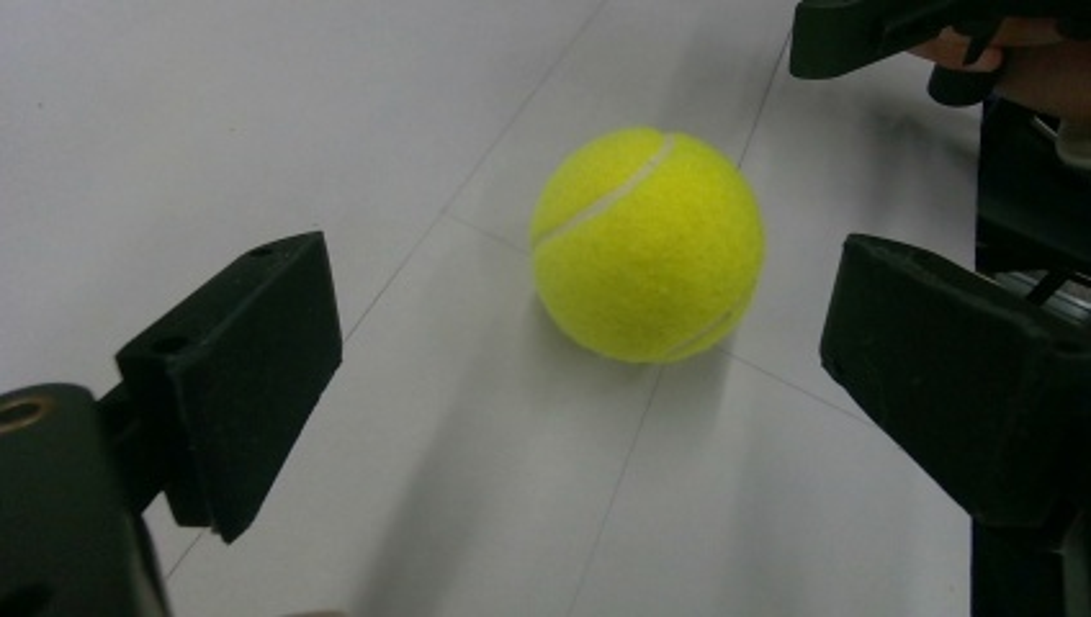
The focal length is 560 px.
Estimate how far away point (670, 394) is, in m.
0.182
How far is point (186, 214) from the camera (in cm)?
18.0
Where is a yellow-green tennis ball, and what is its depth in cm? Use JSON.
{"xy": [647, 224], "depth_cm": 13.7}
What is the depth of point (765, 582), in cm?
15.8
